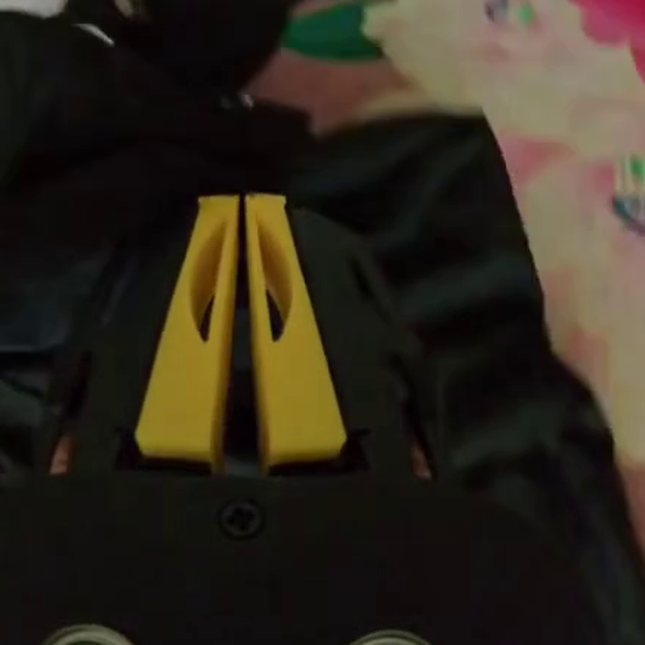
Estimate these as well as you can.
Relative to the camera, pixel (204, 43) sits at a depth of 38.1 centimetres.
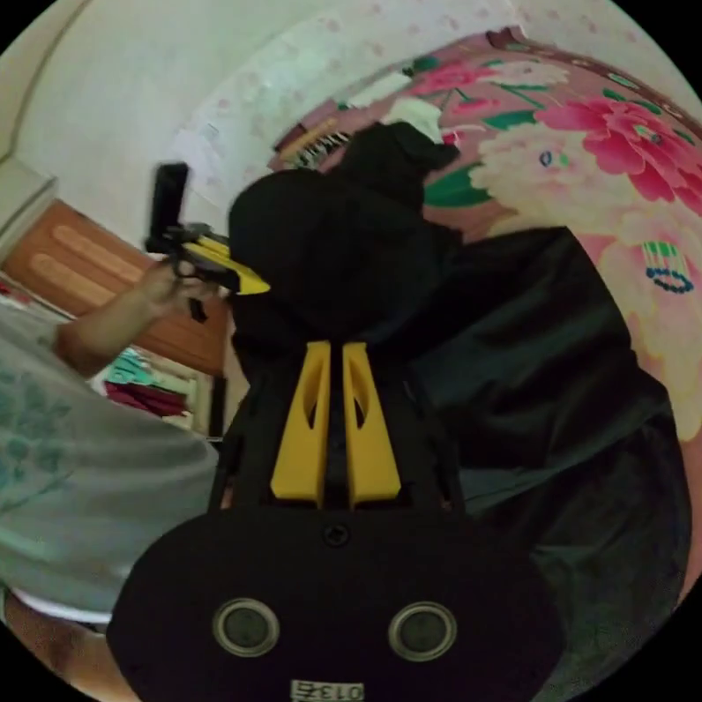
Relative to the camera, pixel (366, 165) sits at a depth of 44.8 centimetres.
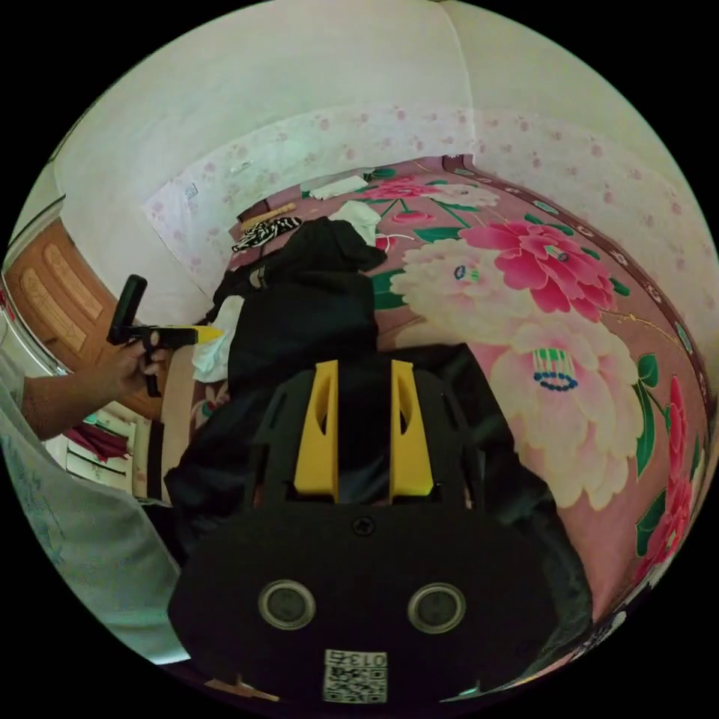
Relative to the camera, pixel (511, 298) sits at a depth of 35.4 centimetres.
